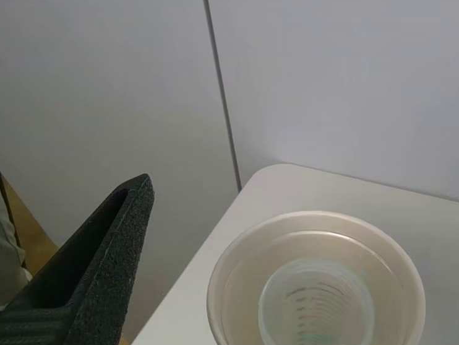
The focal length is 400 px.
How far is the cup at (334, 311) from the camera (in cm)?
14.8
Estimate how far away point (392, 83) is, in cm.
26.2
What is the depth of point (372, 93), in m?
0.273
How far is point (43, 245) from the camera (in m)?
1.289
